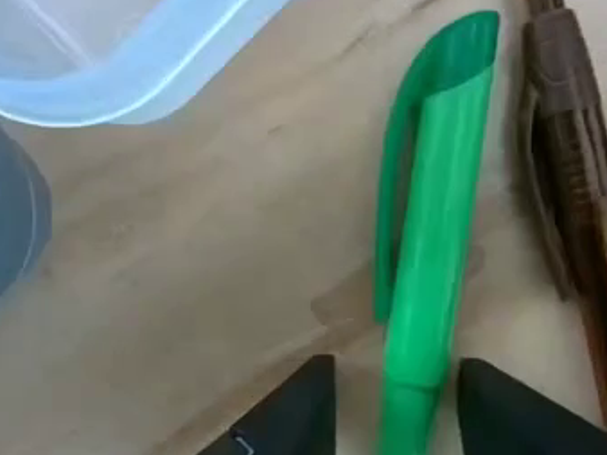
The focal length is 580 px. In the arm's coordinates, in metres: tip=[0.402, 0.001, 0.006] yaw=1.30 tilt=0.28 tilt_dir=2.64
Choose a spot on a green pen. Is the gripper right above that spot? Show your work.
Green pen: at (421, 294)
Going straight down, the gripper lands at: (398, 382)
Offset right in the picture ≈ 0.002 m
Offset up in the picture ≈ 0.018 m
Picture right, in the arm's axes = (cos(yaw), sin(yaw)) = (cos(1.30), sin(1.30)) = (0.267, 0.964)
Picture up, in the arm's axes = (-sin(yaw), cos(yaw)) = (-0.964, 0.267)
Move = offset right × picture right + offset up × picture up = 0.002 × (0.267, 0.964) + 0.018 × (-0.964, 0.267) = (-0.017, 0.007) m
Target = tip + move = (0.402, 0.001) + (-0.017, 0.007) = (0.385, 0.008) m
Length of the move = √((-0.017)² + 0.007²) = 0.018 m
Lined up (within 0.02 m)? 0.018 < 0.02, so yes
